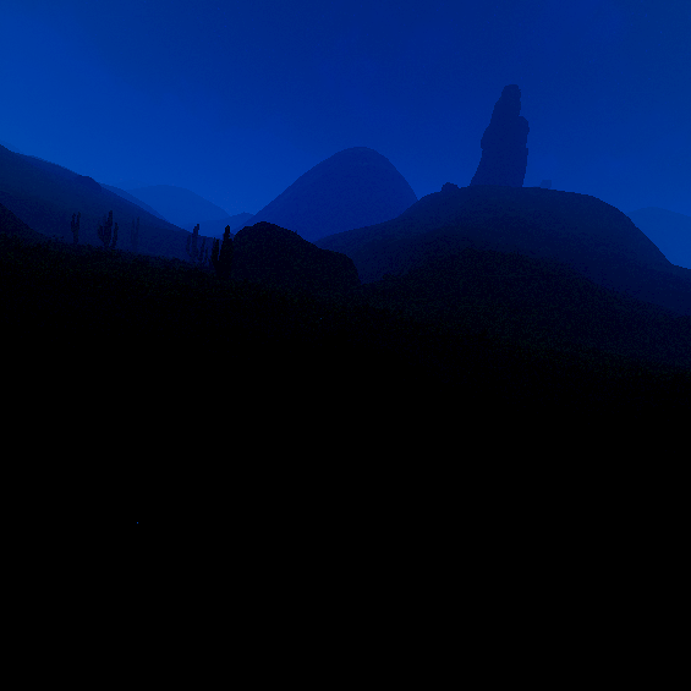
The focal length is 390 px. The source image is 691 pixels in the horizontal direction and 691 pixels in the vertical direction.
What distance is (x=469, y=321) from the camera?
916 inches

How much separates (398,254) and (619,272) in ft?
92.8

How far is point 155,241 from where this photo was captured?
6527 centimetres

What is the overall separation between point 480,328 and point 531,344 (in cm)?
351

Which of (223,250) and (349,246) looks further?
(349,246)

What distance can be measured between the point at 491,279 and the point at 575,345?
404 inches

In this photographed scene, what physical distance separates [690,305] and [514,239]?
2075cm

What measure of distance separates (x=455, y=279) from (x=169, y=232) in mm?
56031

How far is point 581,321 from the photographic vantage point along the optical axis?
28639 millimetres

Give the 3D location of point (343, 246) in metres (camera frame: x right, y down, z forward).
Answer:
(-0.45, -17.45, 68.17)

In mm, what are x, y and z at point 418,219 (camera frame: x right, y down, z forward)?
(13654, -23509, 72266)

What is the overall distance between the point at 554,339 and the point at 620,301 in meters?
15.8

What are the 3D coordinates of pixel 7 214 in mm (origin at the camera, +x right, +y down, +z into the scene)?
(-28118, -10903, 31784)

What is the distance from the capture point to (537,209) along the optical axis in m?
63.0

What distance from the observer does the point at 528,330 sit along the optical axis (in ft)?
81.0

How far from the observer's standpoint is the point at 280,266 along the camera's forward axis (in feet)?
97.1

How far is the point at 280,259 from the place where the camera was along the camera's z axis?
97.5ft

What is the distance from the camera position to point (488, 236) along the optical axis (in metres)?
51.3

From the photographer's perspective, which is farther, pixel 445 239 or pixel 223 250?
pixel 445 239

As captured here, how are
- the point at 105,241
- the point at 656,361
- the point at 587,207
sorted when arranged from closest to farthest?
the point at 656,361 → the point at 105,241 → the point at 587,207

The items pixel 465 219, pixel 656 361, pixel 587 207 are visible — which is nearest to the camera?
pixel 656 361

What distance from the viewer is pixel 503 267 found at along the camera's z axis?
108ft
